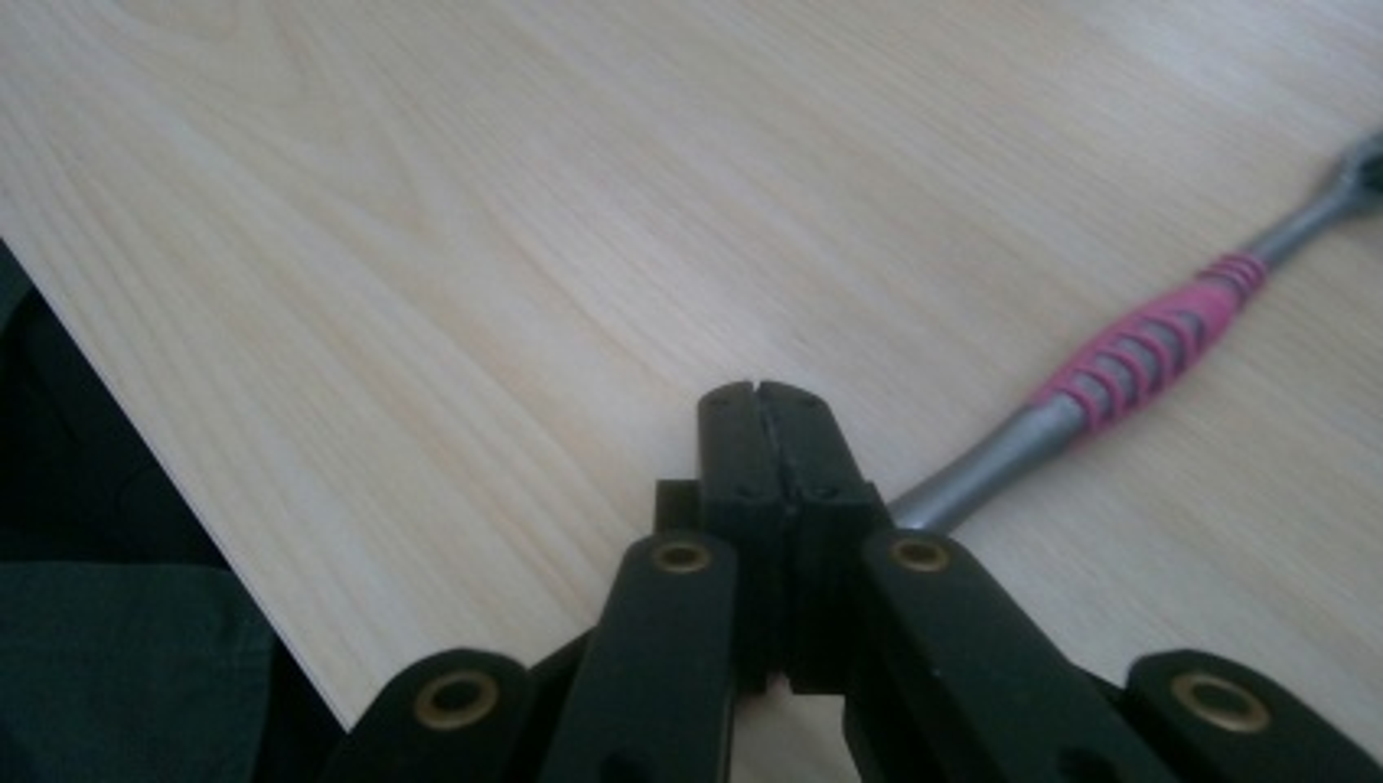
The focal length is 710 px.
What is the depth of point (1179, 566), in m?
0.11
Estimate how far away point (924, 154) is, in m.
0.14
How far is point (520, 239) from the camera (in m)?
0.14
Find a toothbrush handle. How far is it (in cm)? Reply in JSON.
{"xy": [1146, 363], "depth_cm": 11.7}
